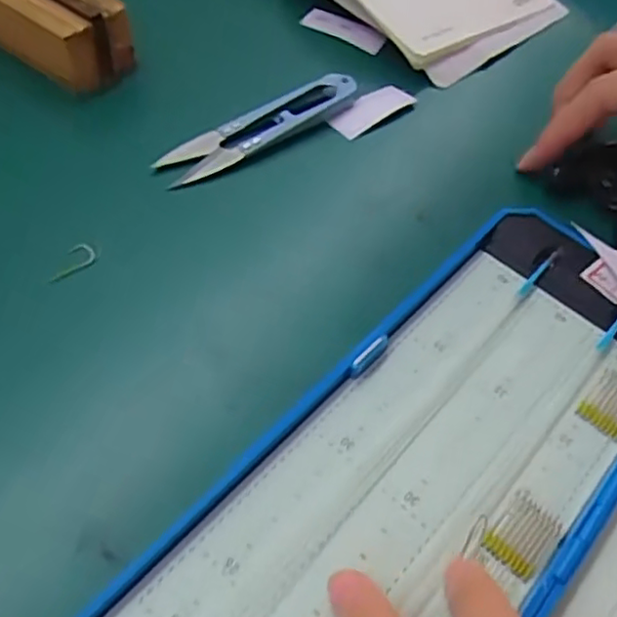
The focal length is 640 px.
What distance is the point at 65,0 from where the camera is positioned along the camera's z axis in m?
0.285

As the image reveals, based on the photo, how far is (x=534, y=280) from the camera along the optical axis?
0.250m

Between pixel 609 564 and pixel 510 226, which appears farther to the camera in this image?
pixel 510 226

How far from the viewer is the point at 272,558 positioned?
0.182 meters

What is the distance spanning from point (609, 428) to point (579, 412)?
0.010 m

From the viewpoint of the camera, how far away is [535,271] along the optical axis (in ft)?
0.827

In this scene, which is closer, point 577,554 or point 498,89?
point 577,554

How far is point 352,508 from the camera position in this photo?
0.193 m

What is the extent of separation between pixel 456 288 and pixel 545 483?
0.078m

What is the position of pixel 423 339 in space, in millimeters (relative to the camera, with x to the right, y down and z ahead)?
(41, 11, 230)

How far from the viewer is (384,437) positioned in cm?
20.7

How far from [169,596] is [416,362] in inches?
4.28

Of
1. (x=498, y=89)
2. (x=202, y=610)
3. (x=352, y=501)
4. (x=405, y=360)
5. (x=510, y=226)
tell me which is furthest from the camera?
(x=498, y=89)

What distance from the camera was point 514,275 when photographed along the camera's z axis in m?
0.251

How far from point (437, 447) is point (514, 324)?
0.199 feet

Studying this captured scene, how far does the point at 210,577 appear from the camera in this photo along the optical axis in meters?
0.178

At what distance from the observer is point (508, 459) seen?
20.7 cm

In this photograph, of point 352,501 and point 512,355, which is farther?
point 512,355

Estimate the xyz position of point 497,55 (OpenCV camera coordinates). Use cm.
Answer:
(10.3, -13.8, 34.9)

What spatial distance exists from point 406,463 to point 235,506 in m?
0.055

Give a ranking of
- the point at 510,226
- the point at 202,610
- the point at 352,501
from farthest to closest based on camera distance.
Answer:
the point at 510,226 > the point at 352,501 > the point at 202,610

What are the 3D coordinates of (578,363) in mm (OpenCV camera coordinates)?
(97, 20, 231)

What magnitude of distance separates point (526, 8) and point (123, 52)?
234mm
